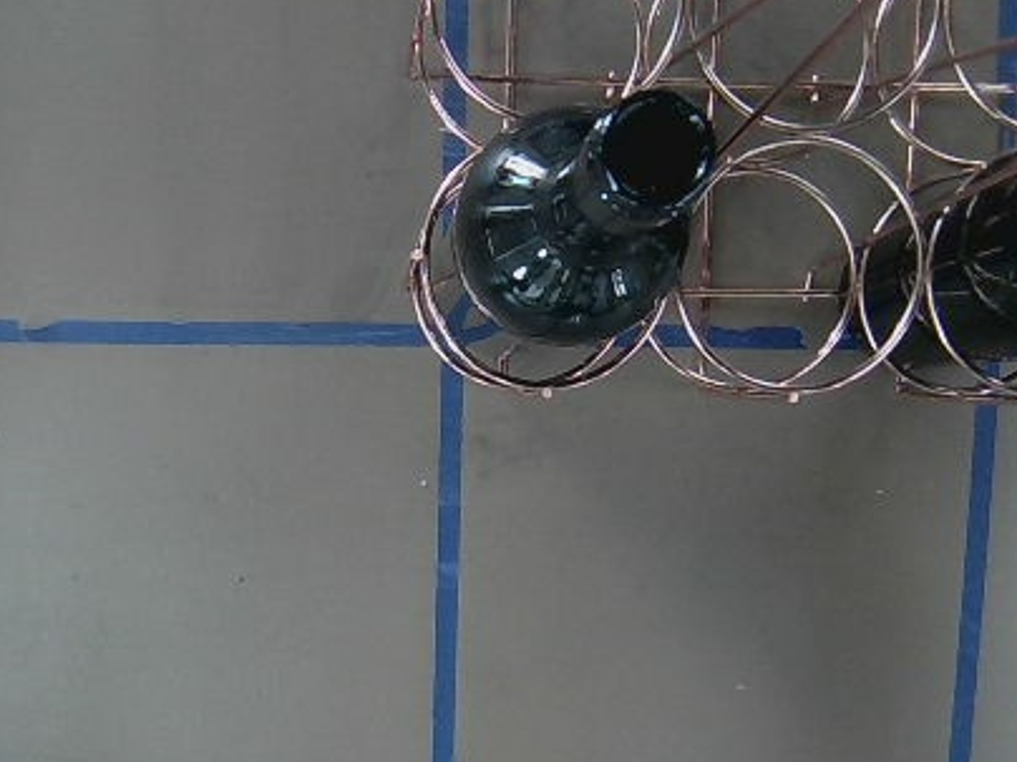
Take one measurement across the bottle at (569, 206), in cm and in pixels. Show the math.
Physical size ~ 6.8 cm
Edge pixels: (467, 176), (686, 242)
Apparent size = sqrt((686 - 467)**2 + (242 - 176)**2) = 229 px
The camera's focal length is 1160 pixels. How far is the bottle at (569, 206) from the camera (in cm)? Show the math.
Distance from the camera = focal length * physical size / apparent size = 1160 * 6.8 / 229 = 34.4 cm
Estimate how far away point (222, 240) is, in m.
0.505
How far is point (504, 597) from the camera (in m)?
0.525
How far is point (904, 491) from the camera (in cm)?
52.1
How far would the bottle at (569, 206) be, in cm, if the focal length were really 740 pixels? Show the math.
Distance from the camera = focal length * physical size / apparent size = 740 * 6.8 / 229 = 22.0 cm
